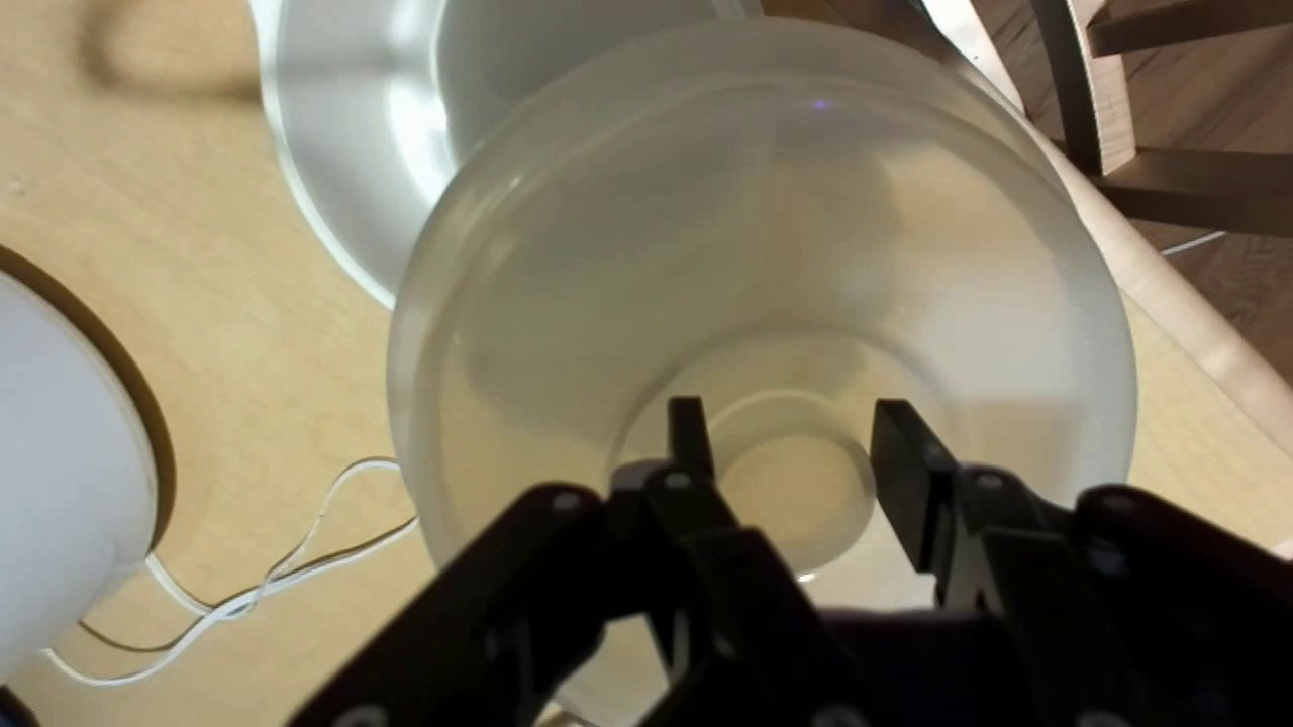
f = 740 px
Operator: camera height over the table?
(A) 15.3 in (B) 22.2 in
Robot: A
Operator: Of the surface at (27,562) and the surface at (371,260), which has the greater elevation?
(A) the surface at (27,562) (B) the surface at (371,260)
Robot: A
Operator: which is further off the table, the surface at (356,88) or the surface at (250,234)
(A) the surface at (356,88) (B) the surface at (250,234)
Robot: A
